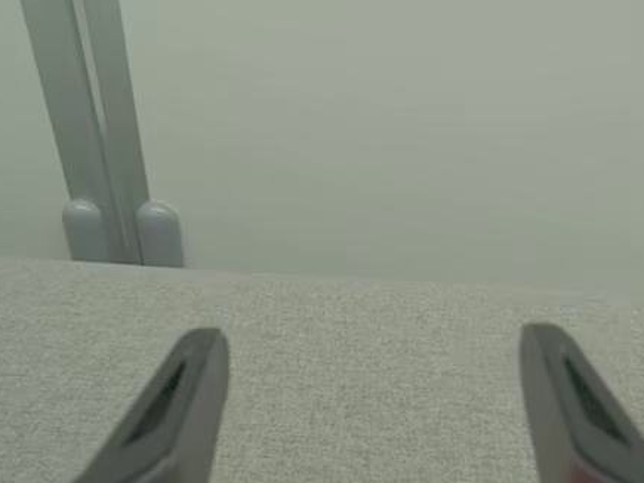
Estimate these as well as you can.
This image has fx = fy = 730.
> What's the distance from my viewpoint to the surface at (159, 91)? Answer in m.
0.65 m.
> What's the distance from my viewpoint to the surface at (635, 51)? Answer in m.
0.58 m.
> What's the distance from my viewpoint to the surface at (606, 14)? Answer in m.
0.57 m.
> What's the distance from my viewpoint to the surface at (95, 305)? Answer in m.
0.37 m.
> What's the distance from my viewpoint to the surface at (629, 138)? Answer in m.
0.62 m.
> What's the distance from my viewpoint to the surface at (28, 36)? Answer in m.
0.63 m.
